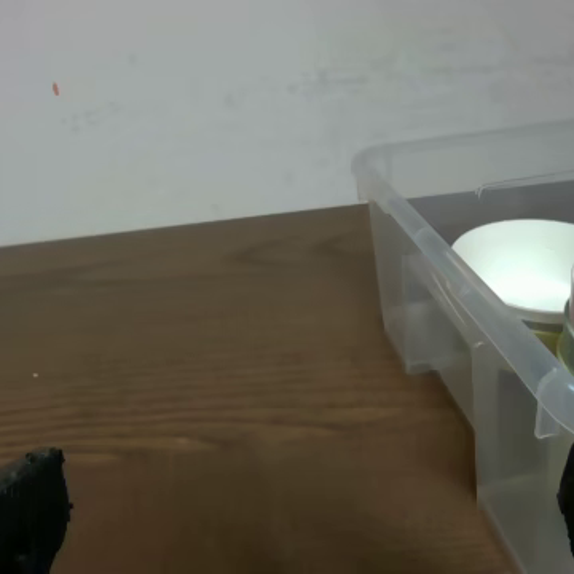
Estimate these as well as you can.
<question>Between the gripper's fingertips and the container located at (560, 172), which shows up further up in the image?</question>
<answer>the container located at (560, 172)</answer>
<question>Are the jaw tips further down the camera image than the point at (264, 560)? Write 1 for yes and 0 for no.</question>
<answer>0</answer>
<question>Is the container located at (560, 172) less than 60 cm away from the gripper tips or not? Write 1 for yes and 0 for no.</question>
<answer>1</answer>
